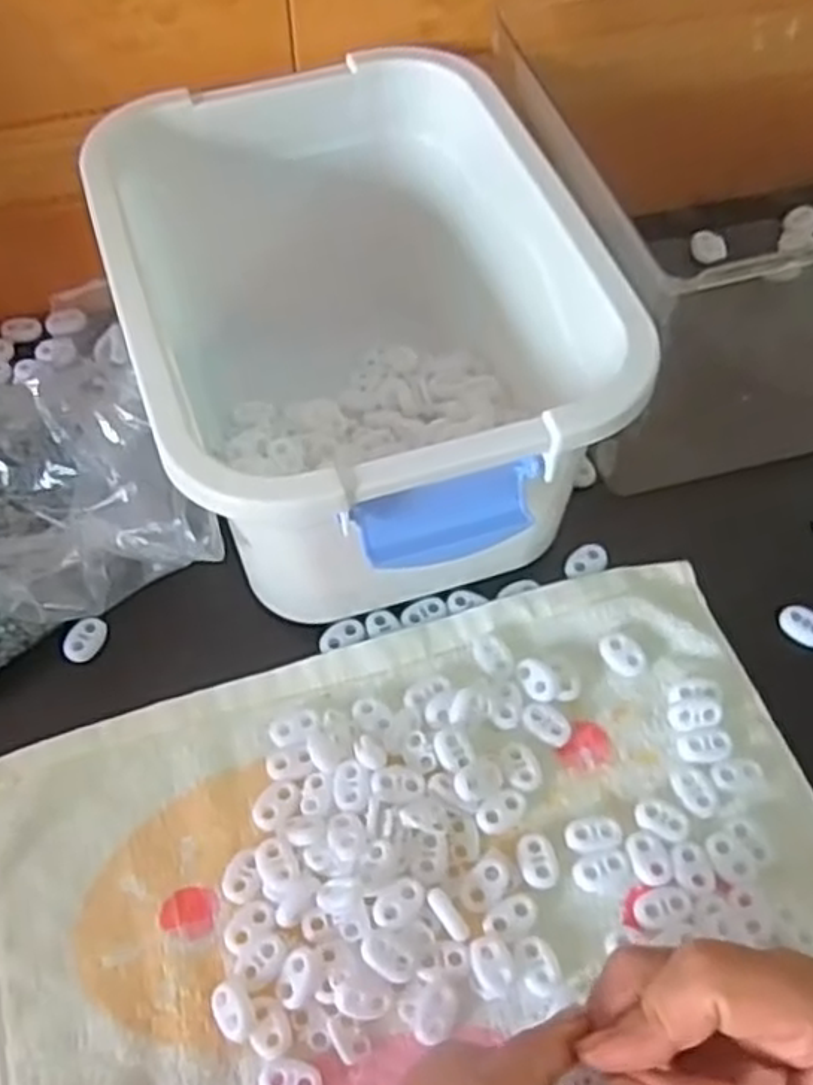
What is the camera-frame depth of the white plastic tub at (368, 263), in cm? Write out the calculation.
Edge pixels: (319, 69), (466, 585)
Real span across the line of sight ≈ 24.5 cm
Span in the image = sqrt((466 - 319)^2 + (585 - 69)^2) = 537 px
Focal length ≈ 950 px
Depth = focal length * real span / span in the image = 950 * 24.5 / 537 = 43.3 cm
